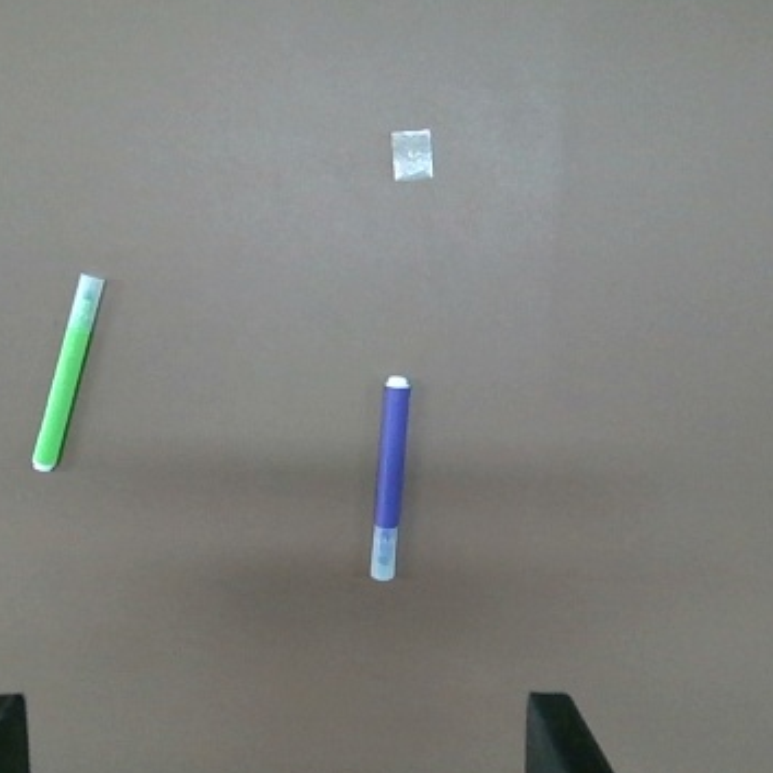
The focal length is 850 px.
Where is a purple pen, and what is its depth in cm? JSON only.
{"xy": [396, 389], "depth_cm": 53.0}
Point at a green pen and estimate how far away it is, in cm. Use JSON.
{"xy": [90, 287], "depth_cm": 53.7}
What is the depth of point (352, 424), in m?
0.542
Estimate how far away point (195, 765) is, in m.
0.575
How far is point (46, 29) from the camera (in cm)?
52.5
